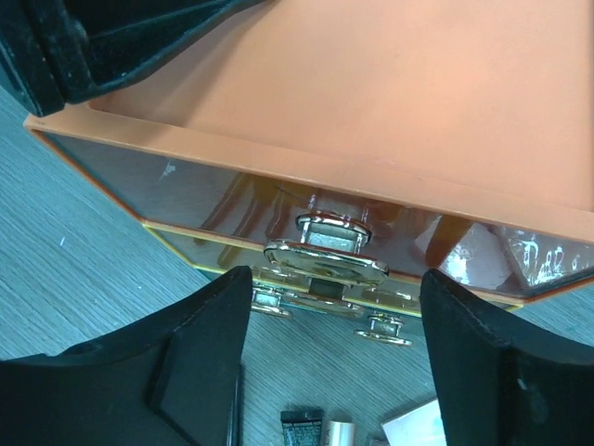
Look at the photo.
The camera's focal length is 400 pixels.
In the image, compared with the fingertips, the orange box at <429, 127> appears higher.
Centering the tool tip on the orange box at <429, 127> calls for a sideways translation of 3cm to the right.
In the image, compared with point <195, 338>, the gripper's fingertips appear higher.
